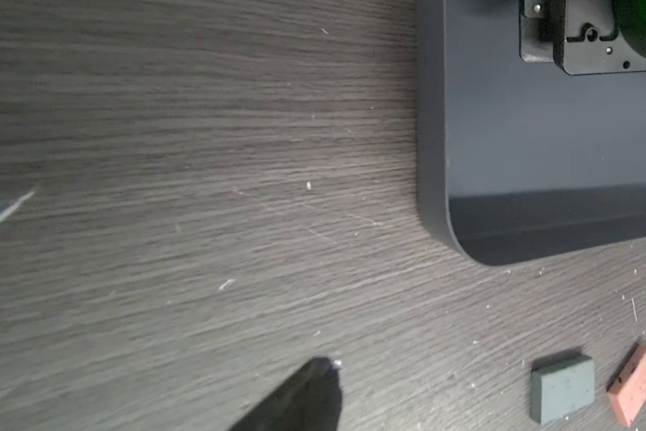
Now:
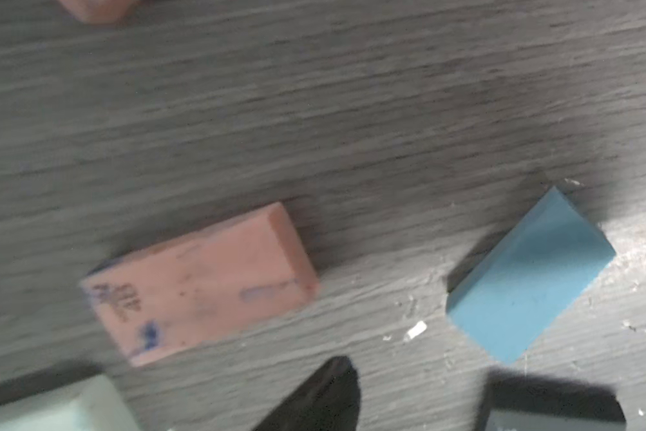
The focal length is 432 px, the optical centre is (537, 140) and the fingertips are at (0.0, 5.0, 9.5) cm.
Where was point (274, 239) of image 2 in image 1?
out of view
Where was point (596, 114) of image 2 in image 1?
[175, 405]
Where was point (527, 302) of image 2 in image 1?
out of view
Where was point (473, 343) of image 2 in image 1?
out of view
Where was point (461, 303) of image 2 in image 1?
out of view
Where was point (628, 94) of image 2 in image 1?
[209, 381]
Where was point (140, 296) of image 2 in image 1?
out of view
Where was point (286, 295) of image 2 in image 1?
out of view
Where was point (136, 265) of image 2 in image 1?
out of view
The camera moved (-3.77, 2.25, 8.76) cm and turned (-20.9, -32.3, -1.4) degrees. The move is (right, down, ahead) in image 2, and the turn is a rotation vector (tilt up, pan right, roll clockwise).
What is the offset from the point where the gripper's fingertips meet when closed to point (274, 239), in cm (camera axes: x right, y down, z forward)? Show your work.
Same point in image 1: out of view, so can't triangulate
Depth ≈ 10.6 cm
Right of the camera = (x - centre x) * depth / focal length = (274 - 537) * 10.6 / 432 = -6.5 cm
Down from the camera = (y - centre y) * depth / focal length = (239 - 140) * 10.6 / 432 = 2.4 cm
From the fingertips = (right, down, depth) - fingertips = (-6.5, 2.4, 10.6) - (0.0, 5.0, 9.5) = (-6.5, -2.6, 1.1) cm
Would the fingertips close on that exact spot? no
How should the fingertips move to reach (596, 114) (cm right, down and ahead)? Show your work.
Same point in image 1: (175, 405)
Lens distortion: small
Corrected for the turn = (175, 405) rotated by (20.9, 32.3, 1.4) degrees = (496, 183)
Shift in x = 496 - 596 = -100 px
Pixels from centre = 496 - 537 = -41 px
Depth = (focal length * move right - pixels from centre * move ahead) / shift = (432 * (-3.77) - (-41) * 8.76) / (-100) = (-1628.64 - (-359.16)) / (-100) = -1269.48 / (-100) = 12.7 cm
Right of the camera = (x - centre x) * depth / focal length = (596 - 537) * 12.7 / 432 = 1.7 cm
Down from the camera = (y - centre y) * depth / focal length = (114 - 140) * 12.7 / 432 = -0.8 cm
From the fingertips = (right, down, depth) - fingertips = (1.7, -0.8, 12.7) - (0.0, 5.0, 9.5) = (1.7, -5.8, 3.2) cm
Would the fingertips close on that exact spot? no
